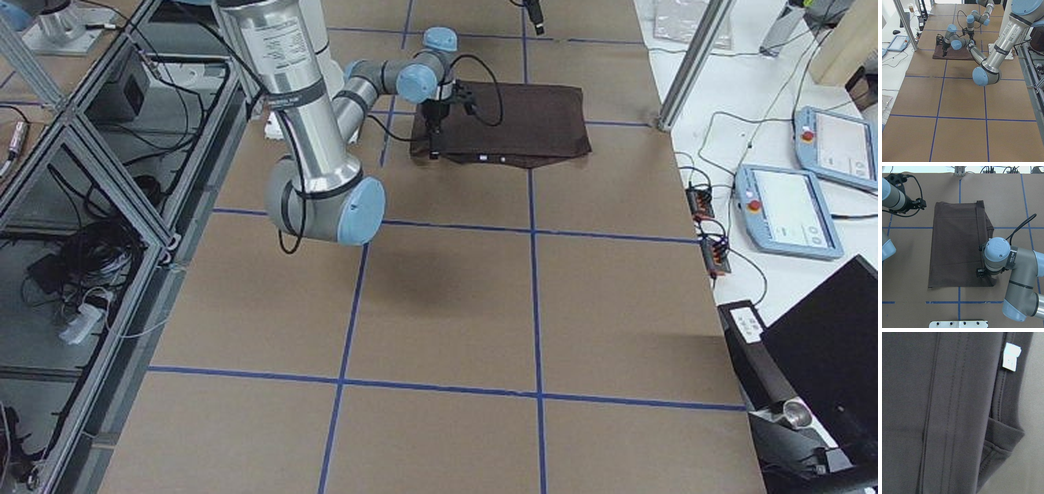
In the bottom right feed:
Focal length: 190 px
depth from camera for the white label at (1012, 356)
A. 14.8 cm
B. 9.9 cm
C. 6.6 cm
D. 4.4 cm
A
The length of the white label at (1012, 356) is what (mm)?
19 mm
